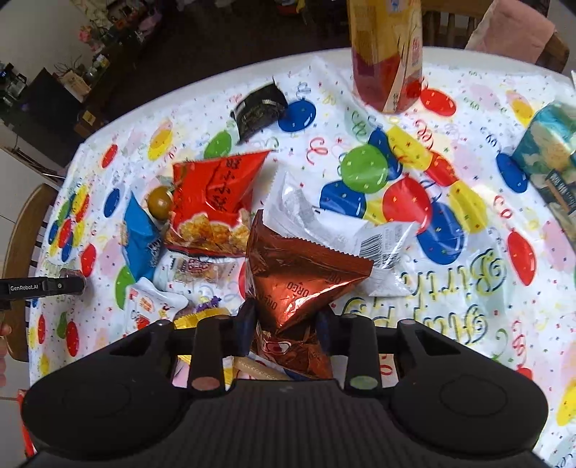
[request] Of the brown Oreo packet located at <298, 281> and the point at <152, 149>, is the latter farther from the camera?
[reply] yes
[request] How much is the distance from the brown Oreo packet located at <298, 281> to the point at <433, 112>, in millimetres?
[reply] I get 240 millimetres.
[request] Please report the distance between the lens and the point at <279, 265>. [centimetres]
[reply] Depth: 12.5 centimetres.
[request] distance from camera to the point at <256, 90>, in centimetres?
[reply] I'd say 25.9 centimetres.
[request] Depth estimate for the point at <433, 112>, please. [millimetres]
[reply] Somewhere near 228 millimetres.
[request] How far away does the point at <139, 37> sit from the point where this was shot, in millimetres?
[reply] Close to 2122 millimetres.
